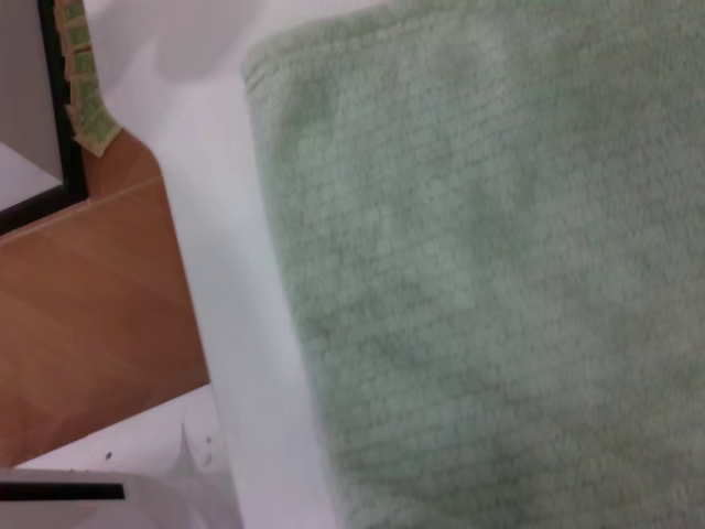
If I'm looking through this camera, how far away is the spot at pixel (x=256, y=362)? Tell me briefly.
Approximately 311 millimeters.
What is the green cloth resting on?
The green cloth is lying on a smooth white surface.
how much further back is the spot at pixel (x=242, y=30) compared to the spot at pixel (x=393, y=202)
Tell me briefly.
61 millimeters behind.
Which one is closer up, the spot at pixel (x=177, y=421) or the ribbed towel at pixel (x=497, y=276)? Answer in a sentence.
The ribbed towel at pixel (x=497, y=276) is closer.
Estimate the real-world distance between the spot at pixel (x=293, y=226) and the ribbed towel at pixel (x=497, y=276). Answer in a sentence.
I'd say 100 millimeters.
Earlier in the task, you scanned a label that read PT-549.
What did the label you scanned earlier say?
The label you scanned earlier read PT-549.
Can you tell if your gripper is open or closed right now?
No, the gripper isn't clearly visible.
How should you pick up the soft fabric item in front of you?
Pinch it gently by a corner or edge and lift slowly so it doesn't bunch up or drag.
